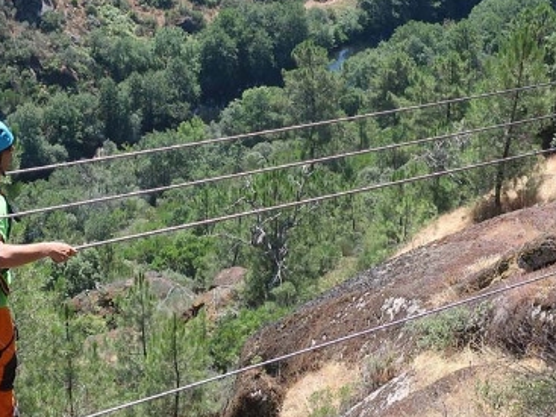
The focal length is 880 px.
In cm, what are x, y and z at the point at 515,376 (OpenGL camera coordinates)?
(236, -167, -871)

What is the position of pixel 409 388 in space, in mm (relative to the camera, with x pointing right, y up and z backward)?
(1648, -2247, -10986)

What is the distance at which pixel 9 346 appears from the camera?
545 centimetres

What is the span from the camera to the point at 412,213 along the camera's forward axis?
34.4 m

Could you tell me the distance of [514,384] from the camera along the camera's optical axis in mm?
8142

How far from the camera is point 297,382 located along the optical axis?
14918 mm

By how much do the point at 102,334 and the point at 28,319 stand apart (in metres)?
16.4

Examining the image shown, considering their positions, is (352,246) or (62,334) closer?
(62,334)

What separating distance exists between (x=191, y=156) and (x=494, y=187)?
1990 inches

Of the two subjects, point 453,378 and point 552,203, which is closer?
point 453,378

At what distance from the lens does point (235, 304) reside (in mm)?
38151

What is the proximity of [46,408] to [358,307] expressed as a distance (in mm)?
5932

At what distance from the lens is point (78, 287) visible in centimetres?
4907

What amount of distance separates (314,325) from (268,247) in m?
21.7

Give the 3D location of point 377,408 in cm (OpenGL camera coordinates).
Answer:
(125, -250, -1103)

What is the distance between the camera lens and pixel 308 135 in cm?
6434

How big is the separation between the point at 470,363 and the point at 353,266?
73.0ft

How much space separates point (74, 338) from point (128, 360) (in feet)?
8.85

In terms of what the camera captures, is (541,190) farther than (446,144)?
No

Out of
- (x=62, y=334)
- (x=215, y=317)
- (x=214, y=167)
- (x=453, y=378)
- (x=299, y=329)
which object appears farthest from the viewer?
(x=214, y=167)

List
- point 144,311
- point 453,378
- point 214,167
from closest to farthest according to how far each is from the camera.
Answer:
point 453,378 < point 144,311 < point 214,167

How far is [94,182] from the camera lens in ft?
237

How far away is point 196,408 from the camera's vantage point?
1977cm
